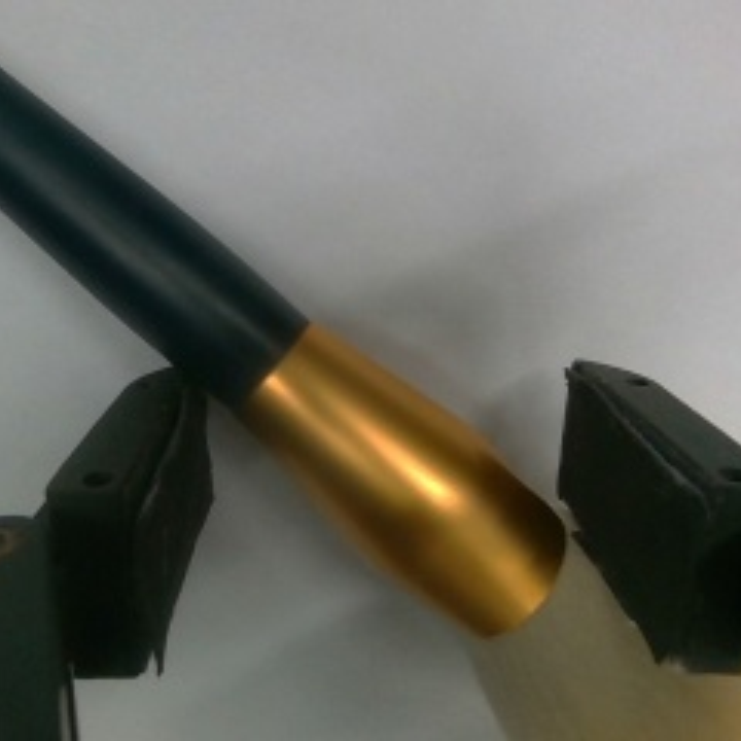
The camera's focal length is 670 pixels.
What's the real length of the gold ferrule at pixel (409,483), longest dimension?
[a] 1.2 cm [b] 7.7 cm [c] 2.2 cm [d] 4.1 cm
[d] 4.1 cm
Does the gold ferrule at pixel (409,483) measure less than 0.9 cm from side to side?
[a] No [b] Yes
[a] No
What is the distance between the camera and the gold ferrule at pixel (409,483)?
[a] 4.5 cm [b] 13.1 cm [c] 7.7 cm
[c] 7.7 cm
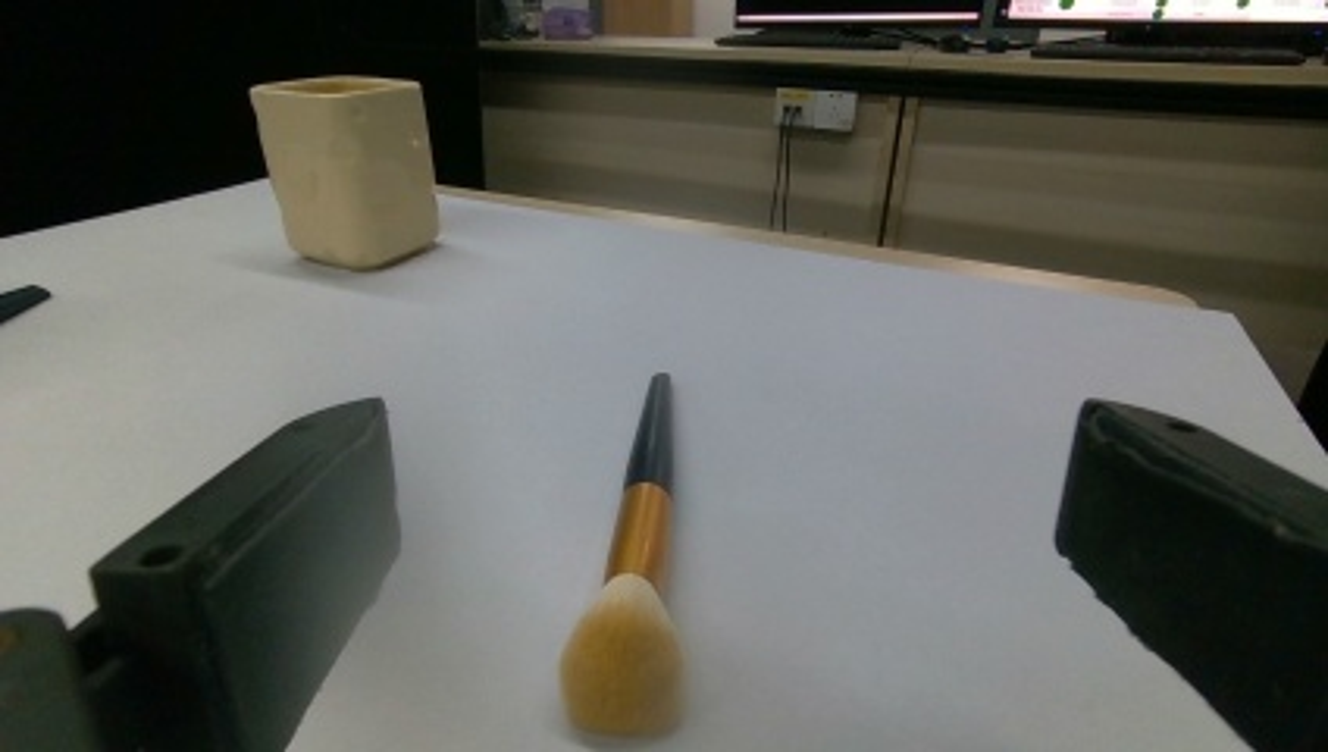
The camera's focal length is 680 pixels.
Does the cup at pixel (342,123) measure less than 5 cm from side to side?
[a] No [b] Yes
[a] No
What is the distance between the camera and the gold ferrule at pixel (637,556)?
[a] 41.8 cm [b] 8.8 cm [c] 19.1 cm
[c] 19.1 cm
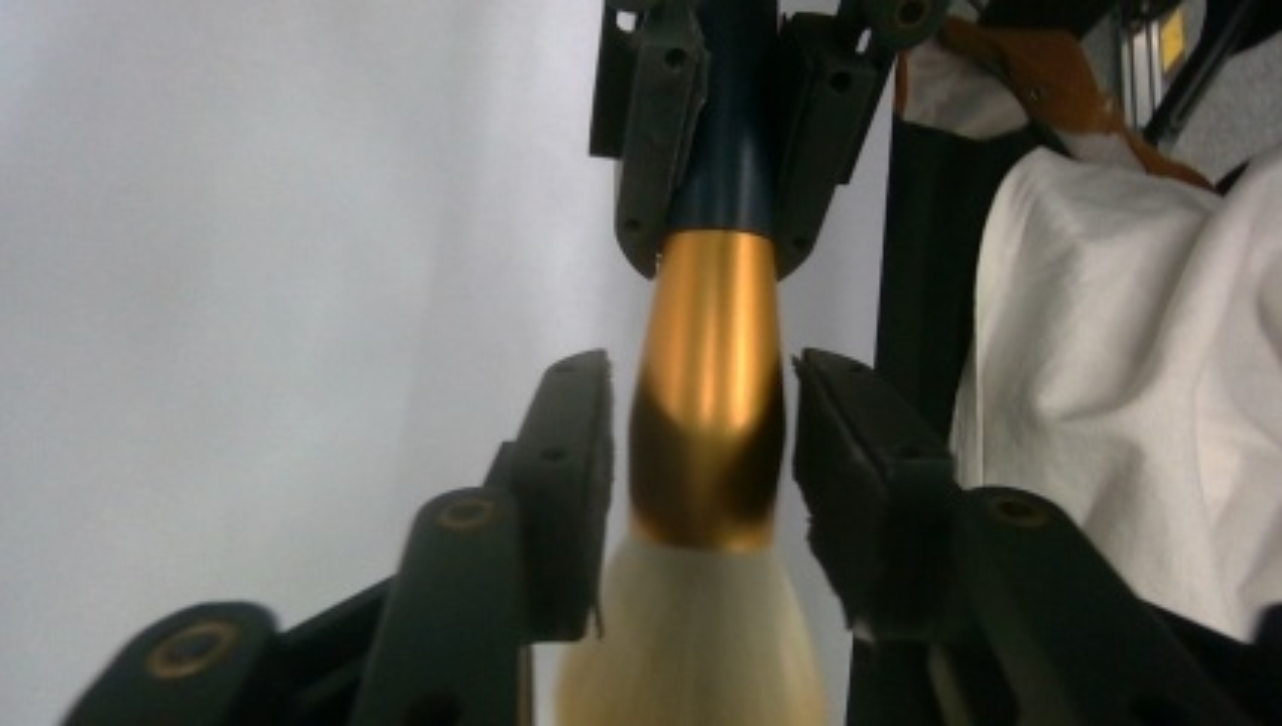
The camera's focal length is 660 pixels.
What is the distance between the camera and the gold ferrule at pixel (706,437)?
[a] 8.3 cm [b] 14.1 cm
[a] 8.3 cm
